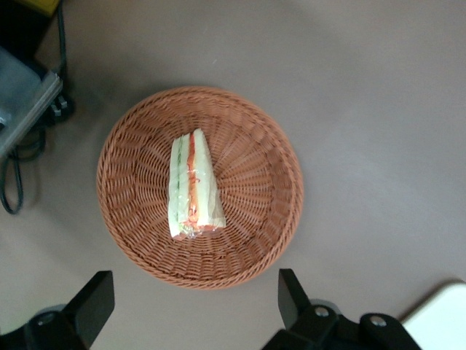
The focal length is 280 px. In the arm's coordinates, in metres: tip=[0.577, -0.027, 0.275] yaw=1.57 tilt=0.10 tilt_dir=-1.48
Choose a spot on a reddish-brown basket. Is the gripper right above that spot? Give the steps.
Reddish-brown basket: pixel (254, 240)
Where the gripper would land: (243, 183)
Gap right in the picture ≈ 0.016 m
Gap up in the picture ≈ -0.092 m
Picture right, in the arm's axes = (cos(yaw), sin(yaw)) = (cos(1.57), sin(1.57)) = (0.001, 1.000)
Picture up, in the arm's axes = (-sin(yaw), cos(yaw)) = (-1.000, 0.001)
Move = gap right × picture right + gap up × picture up = 0.016 × (0.001, 1.000) + (-0.092) × (-1.000, 0.001) = (0.092, 0.016) m
Target = tip + move = (0.577, -0.027) + (0.092, 0.016) = (0.669, -0.011) m
Length of the move = √(0.092² + 0.016²) = 0.093 m
Lined up (within 0.02 m)? 0.093 ≥ 0.02, so no
